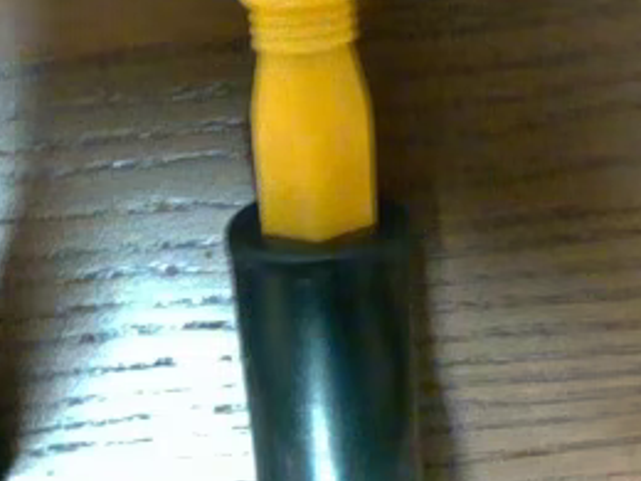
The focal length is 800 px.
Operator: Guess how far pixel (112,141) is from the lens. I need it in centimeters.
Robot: 8.4 cm
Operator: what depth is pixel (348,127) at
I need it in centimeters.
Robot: 7.1 cm
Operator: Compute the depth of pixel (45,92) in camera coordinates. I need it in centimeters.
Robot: 8.1 cm
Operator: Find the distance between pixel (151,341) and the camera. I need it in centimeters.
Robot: 9.4 cm
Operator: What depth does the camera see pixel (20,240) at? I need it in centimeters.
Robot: 8.9 cm
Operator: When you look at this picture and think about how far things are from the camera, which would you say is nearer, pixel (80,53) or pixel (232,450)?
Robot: Pixel (80,53)
